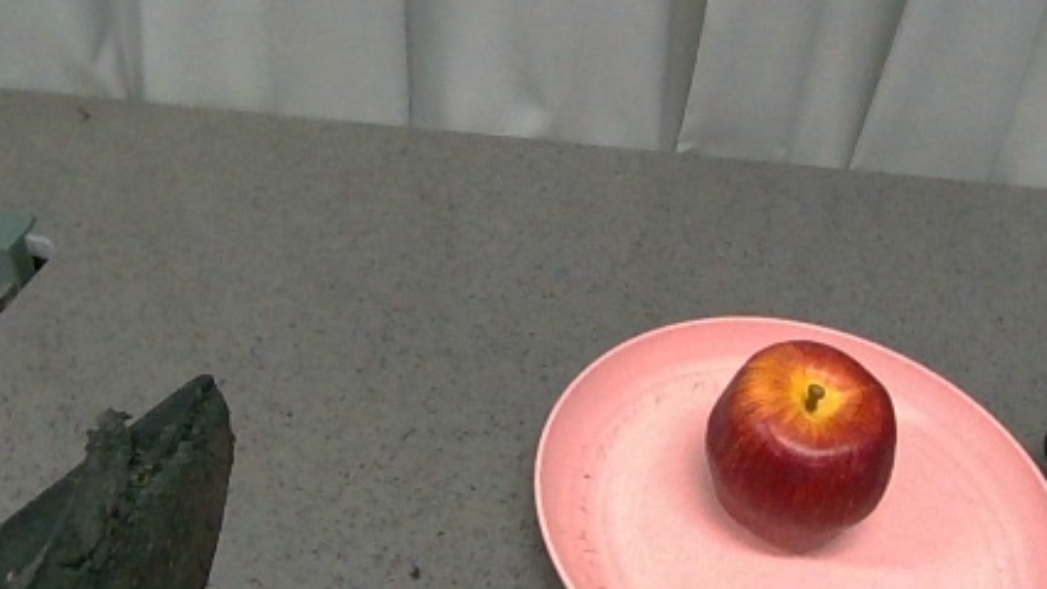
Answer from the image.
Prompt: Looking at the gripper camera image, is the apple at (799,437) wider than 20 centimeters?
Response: Nope

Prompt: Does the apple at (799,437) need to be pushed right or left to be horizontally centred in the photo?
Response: left

